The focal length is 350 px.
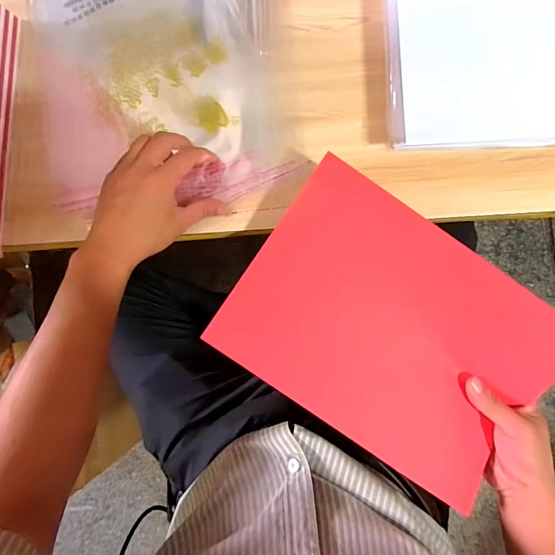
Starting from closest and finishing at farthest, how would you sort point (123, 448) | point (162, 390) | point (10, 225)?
point (10, 225) < point (162, 390) < point (123, 448)

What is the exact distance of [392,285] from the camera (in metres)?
0.348

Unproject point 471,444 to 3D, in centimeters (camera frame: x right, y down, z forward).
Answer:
(18.9, 15.9, 35.2)

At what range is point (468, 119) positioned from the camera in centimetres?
36.6

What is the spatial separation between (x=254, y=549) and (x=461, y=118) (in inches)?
17.94

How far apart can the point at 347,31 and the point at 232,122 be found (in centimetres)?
16.7

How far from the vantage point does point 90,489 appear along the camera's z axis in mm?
1179

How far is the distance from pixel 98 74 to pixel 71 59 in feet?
0.132

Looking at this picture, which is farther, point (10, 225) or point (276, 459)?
point (10, 225)

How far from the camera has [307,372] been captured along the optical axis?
352mm

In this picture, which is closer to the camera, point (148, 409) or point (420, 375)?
point (420, 375)

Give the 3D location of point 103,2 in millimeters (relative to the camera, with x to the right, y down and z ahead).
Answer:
(-208, -332, 406)

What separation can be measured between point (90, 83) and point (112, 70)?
0.096ft

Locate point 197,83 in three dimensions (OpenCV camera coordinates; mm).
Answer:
(-91, -223, 389)

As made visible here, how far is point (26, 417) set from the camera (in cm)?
30.8

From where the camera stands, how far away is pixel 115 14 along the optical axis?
402 millimetres

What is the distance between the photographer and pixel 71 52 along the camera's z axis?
0.406 metres

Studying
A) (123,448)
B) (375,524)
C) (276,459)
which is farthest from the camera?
(123,448)

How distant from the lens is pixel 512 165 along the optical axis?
1.129 ft

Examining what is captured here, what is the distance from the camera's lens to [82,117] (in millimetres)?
402

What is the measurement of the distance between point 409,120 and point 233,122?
0.638ft

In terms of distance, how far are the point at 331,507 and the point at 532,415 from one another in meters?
0.208
